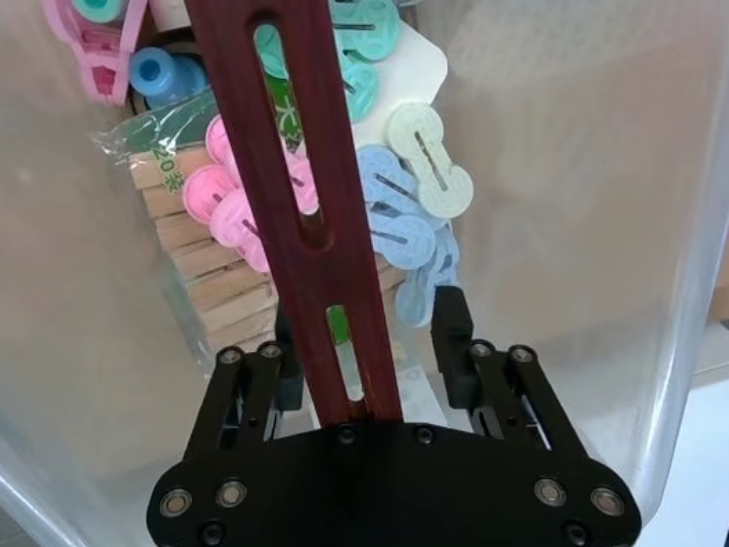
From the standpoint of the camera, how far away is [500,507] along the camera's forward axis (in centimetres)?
10.9

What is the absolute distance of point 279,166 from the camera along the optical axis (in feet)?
0.31

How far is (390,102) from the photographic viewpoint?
23.3 centimetres

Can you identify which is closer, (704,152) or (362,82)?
(362,82)

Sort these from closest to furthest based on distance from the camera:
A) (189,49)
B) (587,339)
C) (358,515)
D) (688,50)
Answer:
(358,515)
(189,49)
(688,50)
(587,339)

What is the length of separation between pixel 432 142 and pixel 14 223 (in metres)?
0.20

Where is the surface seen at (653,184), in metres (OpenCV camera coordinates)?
(0.168, -0.052, 0.321)

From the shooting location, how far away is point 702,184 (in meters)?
0.33

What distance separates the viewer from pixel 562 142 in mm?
291

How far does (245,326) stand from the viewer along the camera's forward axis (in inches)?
10.28

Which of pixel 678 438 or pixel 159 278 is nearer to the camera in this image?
pixel 159 278

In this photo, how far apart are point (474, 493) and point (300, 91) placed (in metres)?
0.09

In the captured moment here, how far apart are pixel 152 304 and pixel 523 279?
219 mm

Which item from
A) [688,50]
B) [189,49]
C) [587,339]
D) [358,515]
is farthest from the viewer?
[587,339]

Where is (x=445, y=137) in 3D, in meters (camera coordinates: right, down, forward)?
(0.039, -0.067, 0.267)

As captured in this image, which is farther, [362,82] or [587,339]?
[587,339]

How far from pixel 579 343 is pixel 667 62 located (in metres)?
0.19

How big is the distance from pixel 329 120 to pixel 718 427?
431 millimetres

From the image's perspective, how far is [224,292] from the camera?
24.8 cm

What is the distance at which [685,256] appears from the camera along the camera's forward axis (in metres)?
0.36

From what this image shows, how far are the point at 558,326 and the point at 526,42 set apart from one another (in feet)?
0.63

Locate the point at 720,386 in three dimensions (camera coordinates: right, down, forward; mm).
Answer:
(240, 76, 381)

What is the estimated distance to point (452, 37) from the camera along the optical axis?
0.24 m
